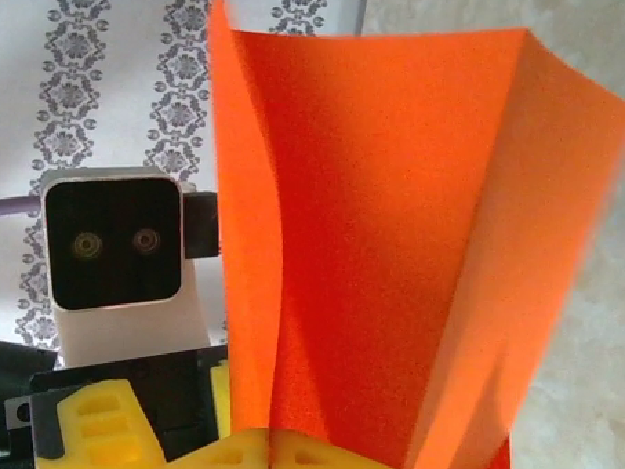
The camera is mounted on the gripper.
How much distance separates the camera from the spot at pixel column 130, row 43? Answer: I'd estimate 65.9 cm.
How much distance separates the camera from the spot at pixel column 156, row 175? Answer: I'd estimate 17.0 cm.
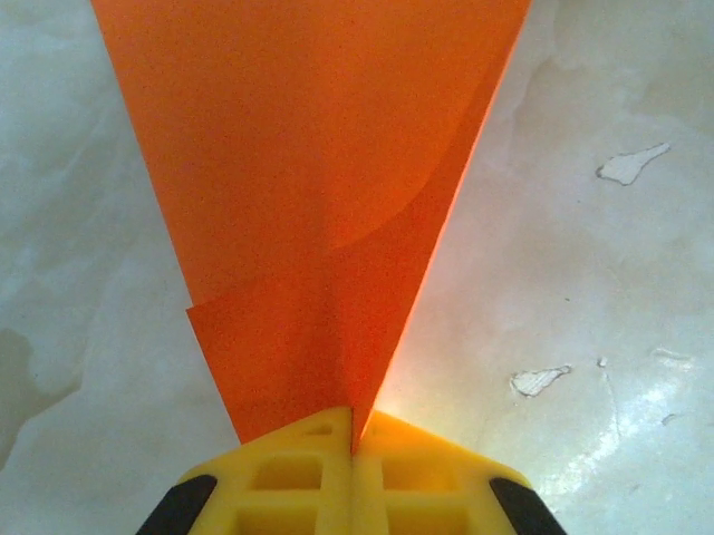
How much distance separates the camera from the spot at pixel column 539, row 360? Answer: I'd estimate 9.5 cm.
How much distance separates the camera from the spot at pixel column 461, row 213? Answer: I'd estimate 10.0 cm.
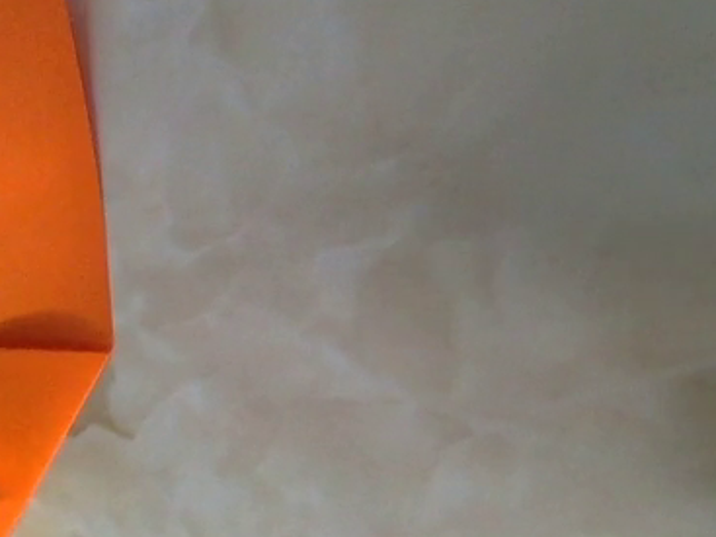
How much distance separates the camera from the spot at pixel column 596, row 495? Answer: I'd estimate 11.8 cm.
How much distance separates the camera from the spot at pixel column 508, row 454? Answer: I'd estimate 12.6 cm.
